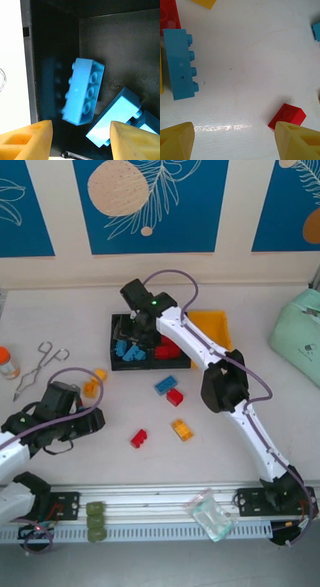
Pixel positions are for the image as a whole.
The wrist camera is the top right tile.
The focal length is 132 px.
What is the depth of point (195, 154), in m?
0.162
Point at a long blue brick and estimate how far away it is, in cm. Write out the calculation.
Location: (180, 65)
Opposite edges: (176, 29), (186, 98)
Span in pixels = sqrt((186 - 176)^2 + (98 - 29)^2) = 70 px
True span: about 6.2 cm
Depth = focal length * true span / span in pixels = 132 * 6.2 / 70 = 11.7 cm
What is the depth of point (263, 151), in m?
0.207
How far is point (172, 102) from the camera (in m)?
0.147
